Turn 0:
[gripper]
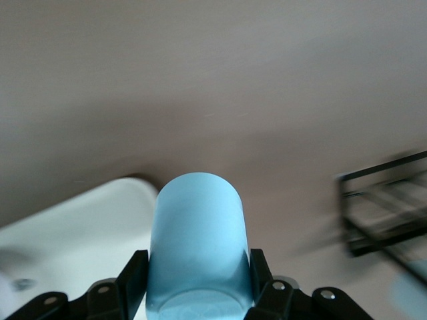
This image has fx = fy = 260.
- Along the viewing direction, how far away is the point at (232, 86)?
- 29.4 cm
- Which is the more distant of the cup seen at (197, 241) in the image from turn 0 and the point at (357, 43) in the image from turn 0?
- the point at (357, 43) in the image from turn 0
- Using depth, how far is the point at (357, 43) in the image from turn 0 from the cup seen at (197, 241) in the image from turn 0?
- 30.4 cm
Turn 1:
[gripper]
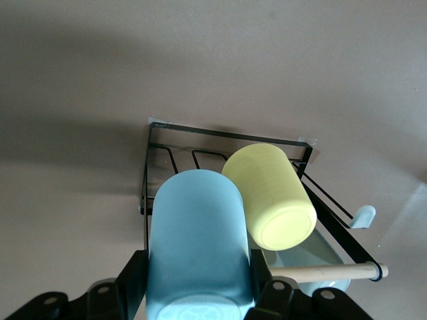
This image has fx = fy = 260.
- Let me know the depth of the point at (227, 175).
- 25.5 cm
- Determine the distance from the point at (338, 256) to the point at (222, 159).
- 18.4 cm
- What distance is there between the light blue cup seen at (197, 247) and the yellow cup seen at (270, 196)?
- 9.4 cm
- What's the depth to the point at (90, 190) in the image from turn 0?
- 30.1 cm
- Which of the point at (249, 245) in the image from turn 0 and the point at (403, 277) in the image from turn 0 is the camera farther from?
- the point at (249, 245) in the image from turn 0
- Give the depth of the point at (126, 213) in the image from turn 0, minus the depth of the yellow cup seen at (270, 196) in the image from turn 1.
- 10.5 cm
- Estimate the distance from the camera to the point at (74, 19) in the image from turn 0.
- 25.1 cm
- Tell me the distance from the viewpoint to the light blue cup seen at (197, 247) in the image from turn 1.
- 13.4 cm
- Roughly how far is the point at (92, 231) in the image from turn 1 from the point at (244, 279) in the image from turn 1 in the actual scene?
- 30.3 cm
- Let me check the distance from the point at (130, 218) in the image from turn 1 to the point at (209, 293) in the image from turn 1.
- 27.8 cm
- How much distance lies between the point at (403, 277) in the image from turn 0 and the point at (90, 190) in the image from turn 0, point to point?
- 37.0 cm
